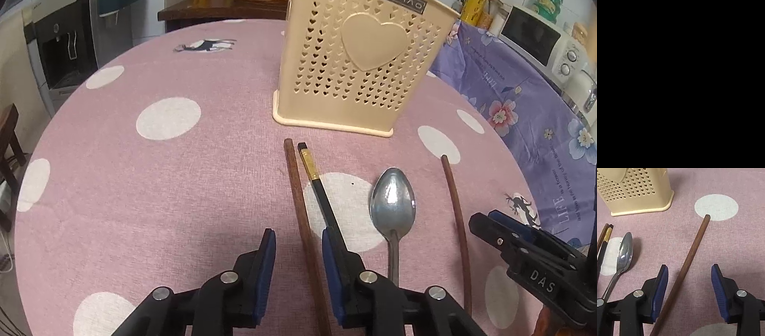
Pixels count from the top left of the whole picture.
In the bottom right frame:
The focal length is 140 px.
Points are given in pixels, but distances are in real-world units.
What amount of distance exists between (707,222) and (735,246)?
0.055 m

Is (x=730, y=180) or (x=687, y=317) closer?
(x=687, y=317)

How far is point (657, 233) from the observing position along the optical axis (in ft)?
0.643

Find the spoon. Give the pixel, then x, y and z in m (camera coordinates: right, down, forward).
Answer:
(625, 252), at (-0.070, 0.002, 0.163)

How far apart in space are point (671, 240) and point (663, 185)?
92 mm

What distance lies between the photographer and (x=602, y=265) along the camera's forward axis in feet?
0.600

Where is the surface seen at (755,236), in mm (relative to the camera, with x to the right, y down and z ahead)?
(98, -19, 158)

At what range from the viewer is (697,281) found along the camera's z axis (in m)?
0.145

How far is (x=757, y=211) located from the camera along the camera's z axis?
18.1 cm

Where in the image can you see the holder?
(628, 179)

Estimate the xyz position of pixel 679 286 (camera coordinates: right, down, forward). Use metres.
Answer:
(-0.002, 0.038, 0.145)

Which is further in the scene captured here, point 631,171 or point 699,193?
point 699,193

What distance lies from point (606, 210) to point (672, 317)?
27.5 centimetres

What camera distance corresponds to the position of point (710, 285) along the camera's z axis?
0.138 metres

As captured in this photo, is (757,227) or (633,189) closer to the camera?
(757,227)

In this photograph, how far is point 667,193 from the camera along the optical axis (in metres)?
0.214

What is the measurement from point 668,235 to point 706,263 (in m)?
0.070

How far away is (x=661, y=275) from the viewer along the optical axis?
10.2cm

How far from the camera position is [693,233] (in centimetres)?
18.1
